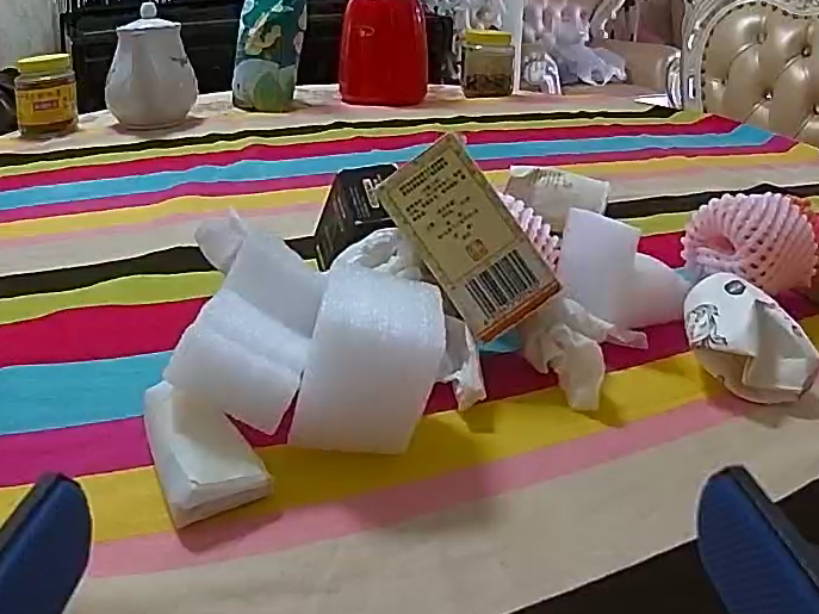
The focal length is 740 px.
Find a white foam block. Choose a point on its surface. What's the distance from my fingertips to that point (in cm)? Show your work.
Where the fingertips would meet: pixel (395, 467), depth ≈ 13.1 cm
White foam block: pixel (382, 330), depth ≈ 29.4 cm
Ahead = object depth - fingertip depth = 29.4 - 13.1 = 16.3 cm
Right of the fingertips ≈ -0.6 cm
Down from the fingertips ≈ -1.2 cm
Straight-line distance = √(ahead² + right² + down²) = √(16.3² + (-0.6)² + (-1.2)²) = 16.4 cm
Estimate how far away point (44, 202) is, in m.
0.664
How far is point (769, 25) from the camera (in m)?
1.428
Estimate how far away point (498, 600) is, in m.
0.244
